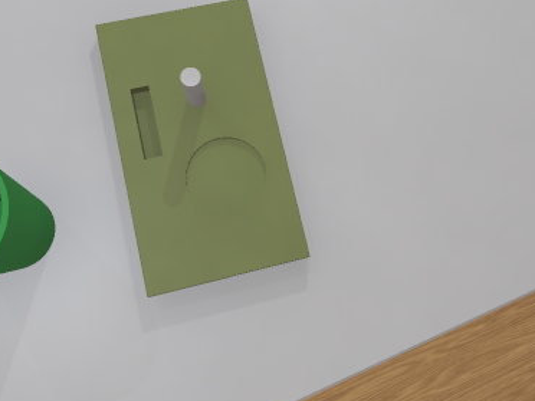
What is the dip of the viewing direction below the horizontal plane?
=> 83 deg
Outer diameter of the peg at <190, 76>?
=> 1.2 centimetres
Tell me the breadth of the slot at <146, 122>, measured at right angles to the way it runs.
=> 1.2 centimetres
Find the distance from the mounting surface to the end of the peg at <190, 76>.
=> 4.4 centimetres
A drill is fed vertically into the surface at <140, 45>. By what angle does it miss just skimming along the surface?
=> 90 deg
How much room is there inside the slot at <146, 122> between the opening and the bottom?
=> 1.0 centimetres
